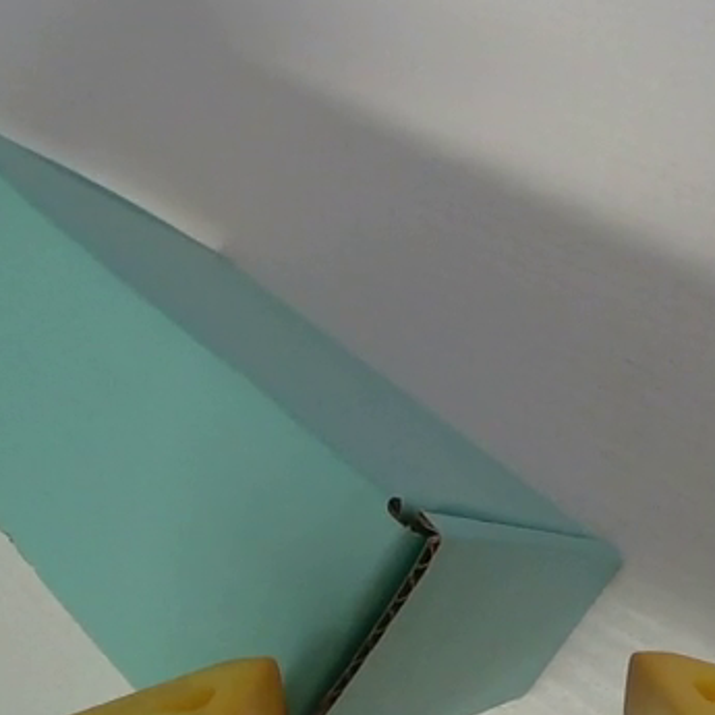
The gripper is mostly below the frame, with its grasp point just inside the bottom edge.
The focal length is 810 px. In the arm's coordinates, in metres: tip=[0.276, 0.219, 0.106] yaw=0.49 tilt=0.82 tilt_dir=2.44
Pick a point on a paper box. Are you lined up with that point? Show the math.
Paper box: pixel (220, 492)
Spot straight below the gripper: (607, 665)
Error right in the image ≈ -0.028 m
Error up in the image ≈ 0.024 m
Image right, in the arm's axes = (cos(yaw), sin(yaw)) = (cos(0.49), sin(0.49)) = (0.882, 0.471)
Image up, in the arm's axes = (-sin(yaw), cos(yaw)) = (-0.471, 0.882)
Move = error right × image right + error up × image up = -0.028 × (0.882, 0.471) + 0.024 × (-0.471, 0.882) = (-0.036, 0.008) m
New position = tip + move = (0.276, 0.219) + (-0.036, 0.008) = (0.240, 0.227) m
Length of the move = √((-0.036)² + 0.008²) = 0.037 m
Lined up (within 0.02 m)? 0.037 ≥ 0.02, so no
